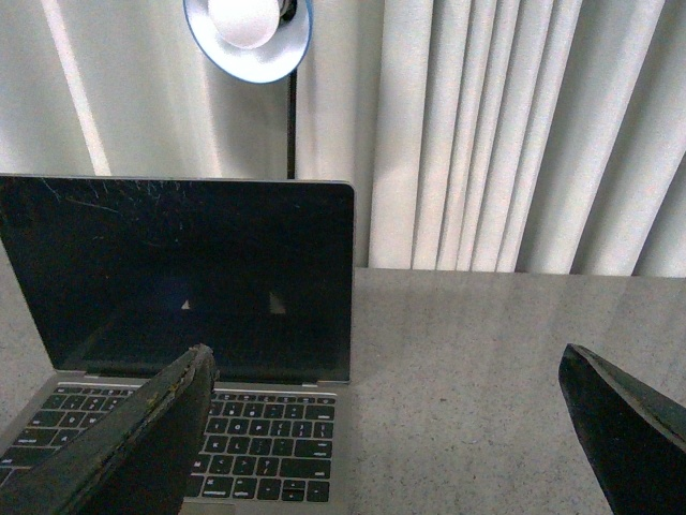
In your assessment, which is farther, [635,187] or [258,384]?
[635,187]

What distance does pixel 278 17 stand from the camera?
14.20 inches

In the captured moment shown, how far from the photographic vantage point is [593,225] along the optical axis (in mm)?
622

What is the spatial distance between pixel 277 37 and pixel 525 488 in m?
0.44

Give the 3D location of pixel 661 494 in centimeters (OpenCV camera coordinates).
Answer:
(5.5, 4.0, 7.3)

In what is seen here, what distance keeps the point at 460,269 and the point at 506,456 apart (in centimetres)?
31.8

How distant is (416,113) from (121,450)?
50.0 centimetres

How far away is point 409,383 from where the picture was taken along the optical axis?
44.2cm

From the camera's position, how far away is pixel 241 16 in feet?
1.14

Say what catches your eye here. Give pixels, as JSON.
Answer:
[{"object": "laptop", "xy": [176, 275]}]

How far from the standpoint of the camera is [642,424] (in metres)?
0.08

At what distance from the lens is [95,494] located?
0.200 ft

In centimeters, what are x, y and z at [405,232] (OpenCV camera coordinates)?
(8.8, -4.3, 60.7)

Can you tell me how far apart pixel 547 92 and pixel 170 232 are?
436 mm

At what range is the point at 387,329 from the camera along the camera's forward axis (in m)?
0.52

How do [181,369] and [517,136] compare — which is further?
[517,136]

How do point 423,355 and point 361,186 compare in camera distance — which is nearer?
point 423,355

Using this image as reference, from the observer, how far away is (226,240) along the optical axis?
1.155 feet
